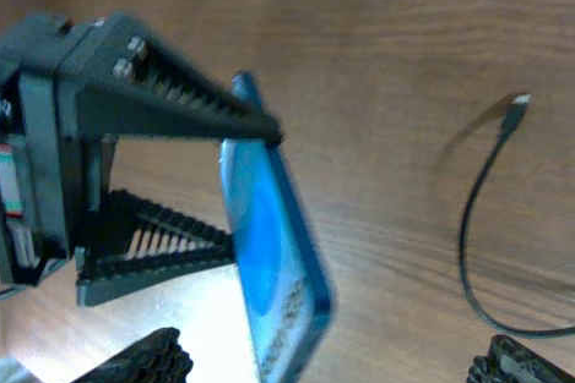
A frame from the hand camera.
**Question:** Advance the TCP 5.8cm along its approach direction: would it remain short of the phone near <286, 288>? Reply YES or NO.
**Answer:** NO

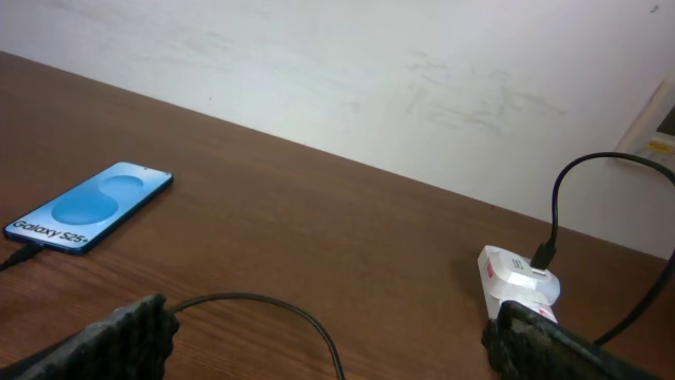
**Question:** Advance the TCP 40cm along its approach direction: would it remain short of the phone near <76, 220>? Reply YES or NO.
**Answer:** NO

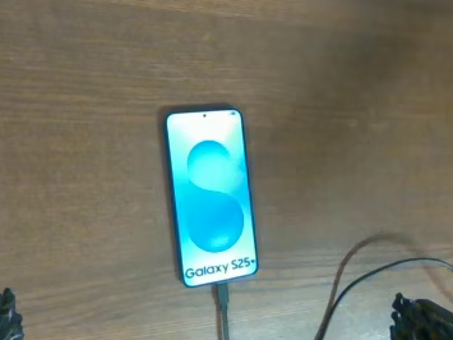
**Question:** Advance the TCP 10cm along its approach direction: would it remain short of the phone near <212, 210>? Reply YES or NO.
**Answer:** YES

